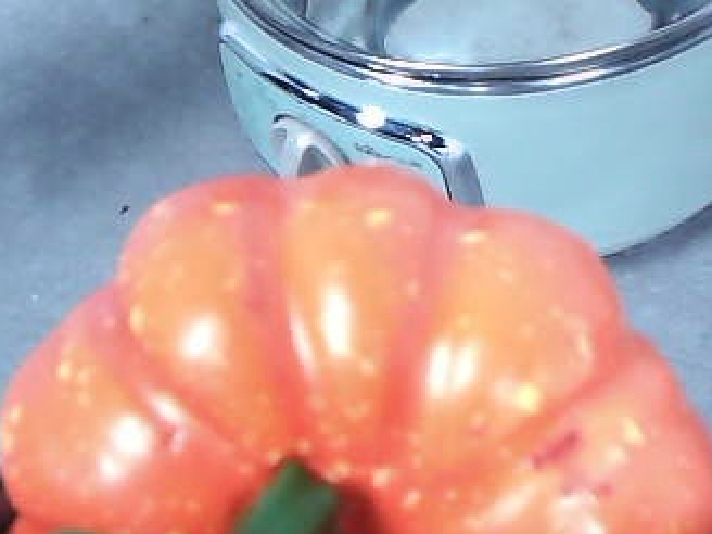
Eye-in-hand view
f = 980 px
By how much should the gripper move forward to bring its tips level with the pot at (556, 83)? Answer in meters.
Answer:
The forward distance from the fingertips along the gripper's axis to the pot at (556, 83) is 0.196 m.
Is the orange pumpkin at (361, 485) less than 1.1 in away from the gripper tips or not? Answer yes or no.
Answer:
No.
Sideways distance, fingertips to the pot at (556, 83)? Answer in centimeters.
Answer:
The horizontal offset in the image from the tool tip to the pot at (556, 83) is 6.4 cm right.
